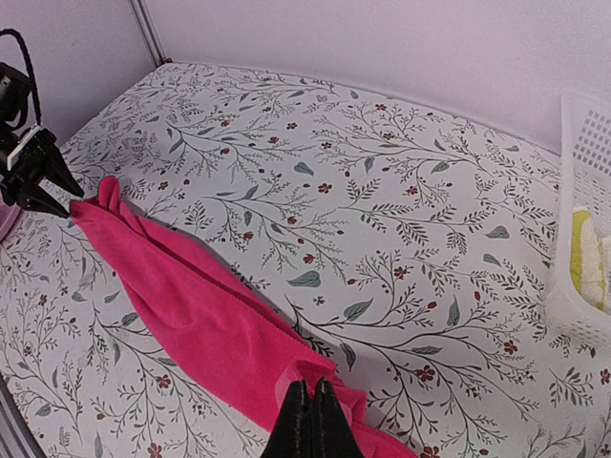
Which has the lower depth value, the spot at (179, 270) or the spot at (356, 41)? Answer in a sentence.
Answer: Of the spot at (179, 270) and the spot at (356, 41), nearest the camera position is the spot at (179, 270).
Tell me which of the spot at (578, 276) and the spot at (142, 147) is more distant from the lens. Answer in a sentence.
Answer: When the spot at (578, 276) and the spot at (142, 147) are compared by camera distance, the farther is the spot at (142, 147).
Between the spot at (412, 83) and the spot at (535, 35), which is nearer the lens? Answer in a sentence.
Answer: The nearer to the camera, of the spot at (535, 35) and the spot at (412, 83), is the spot at (535, 35).
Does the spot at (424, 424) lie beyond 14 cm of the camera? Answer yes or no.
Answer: Yes.
